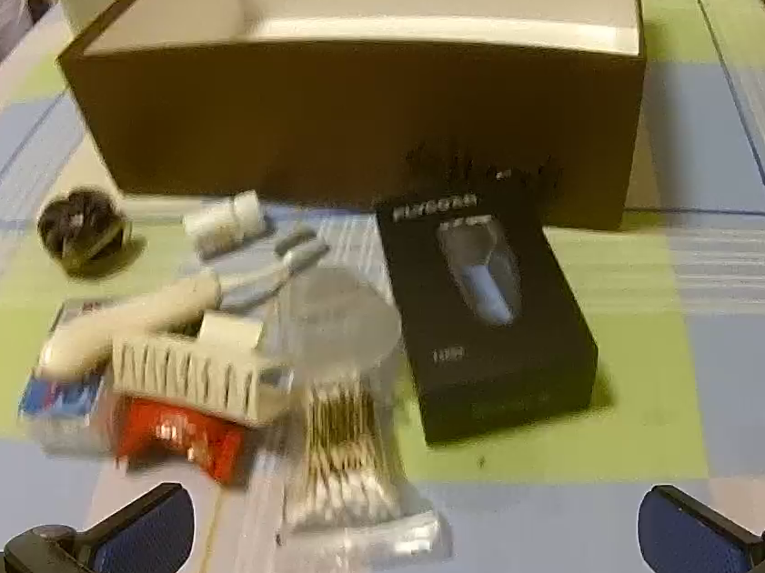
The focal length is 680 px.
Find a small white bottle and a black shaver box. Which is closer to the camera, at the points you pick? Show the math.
Small white bottle: pixel (224, 226), depth ≈ 39.5 cm
Black shaver box: pixel (497, 336), depth ≈ 29.2 cm
Compare the depths: 29.2 < 39.5
Closer: black shaver box
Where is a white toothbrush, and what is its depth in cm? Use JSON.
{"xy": [77, 348], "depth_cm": 30.7}
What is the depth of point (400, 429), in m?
0.319
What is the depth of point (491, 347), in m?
0.288
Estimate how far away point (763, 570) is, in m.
0.077
